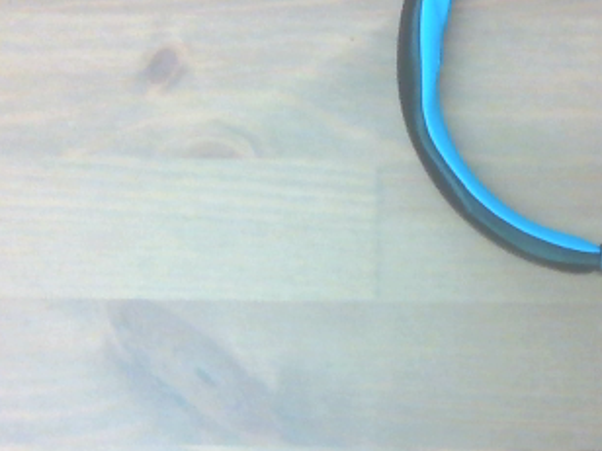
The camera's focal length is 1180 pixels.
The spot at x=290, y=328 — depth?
Looks like 14.7 in.
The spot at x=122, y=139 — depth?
Looks like 15.1 in.
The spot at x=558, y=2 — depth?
Looks like 14.9 in.
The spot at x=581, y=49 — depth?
Looks like 14.8 in.
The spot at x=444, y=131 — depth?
Looks like 13.9 in.
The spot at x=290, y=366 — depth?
Looks like 14.6 in.
